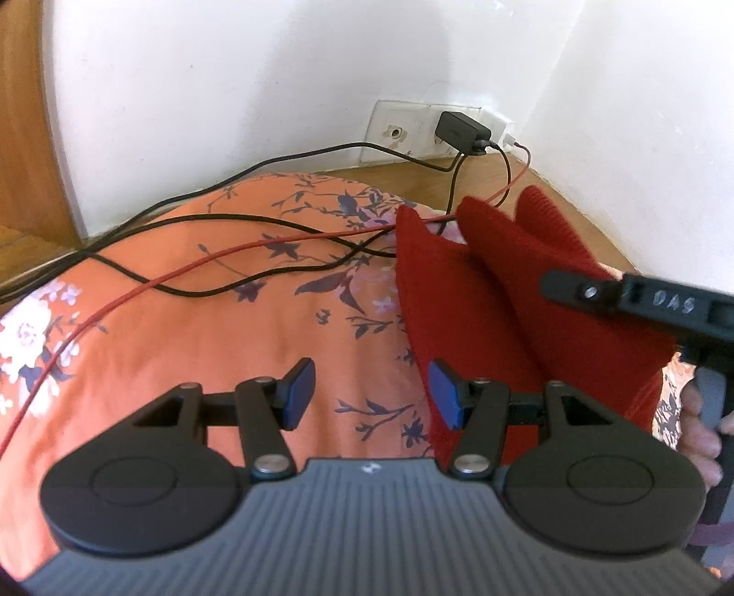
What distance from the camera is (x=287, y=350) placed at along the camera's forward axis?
0.731 feet

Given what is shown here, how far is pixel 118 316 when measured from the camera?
0.611ft

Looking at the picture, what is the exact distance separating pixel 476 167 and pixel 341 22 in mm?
361

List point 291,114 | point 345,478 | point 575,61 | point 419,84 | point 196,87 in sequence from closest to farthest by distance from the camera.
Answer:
point 345,478
point 196,87
point 291,114
point 419,84
point 575,61

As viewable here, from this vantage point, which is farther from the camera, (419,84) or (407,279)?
(419,84)

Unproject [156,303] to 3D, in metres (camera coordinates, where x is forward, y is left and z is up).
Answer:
(0.204, 0.150, -0.014)

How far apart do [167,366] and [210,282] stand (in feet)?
0.233

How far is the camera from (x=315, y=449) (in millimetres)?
183

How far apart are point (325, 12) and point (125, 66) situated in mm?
177

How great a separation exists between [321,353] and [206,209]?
155 millimetres

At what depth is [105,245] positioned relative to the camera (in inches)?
8.37

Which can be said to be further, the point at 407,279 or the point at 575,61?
the point at 575,61

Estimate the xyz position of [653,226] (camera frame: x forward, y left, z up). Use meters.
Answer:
(0.473, -0.534, 0.107)

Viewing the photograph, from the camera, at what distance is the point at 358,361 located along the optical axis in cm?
23.8

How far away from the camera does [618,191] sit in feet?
1.679

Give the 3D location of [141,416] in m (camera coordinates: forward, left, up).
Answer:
(0.068, 0.059, -0.034)

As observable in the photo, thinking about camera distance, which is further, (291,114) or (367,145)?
(367,145)

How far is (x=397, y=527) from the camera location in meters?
0.044

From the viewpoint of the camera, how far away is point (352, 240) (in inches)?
12.16

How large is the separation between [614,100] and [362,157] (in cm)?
49.9

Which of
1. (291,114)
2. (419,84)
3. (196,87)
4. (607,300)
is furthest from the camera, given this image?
(419,84)

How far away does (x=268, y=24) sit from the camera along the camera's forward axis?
21.2 cm

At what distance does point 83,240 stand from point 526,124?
0.761m
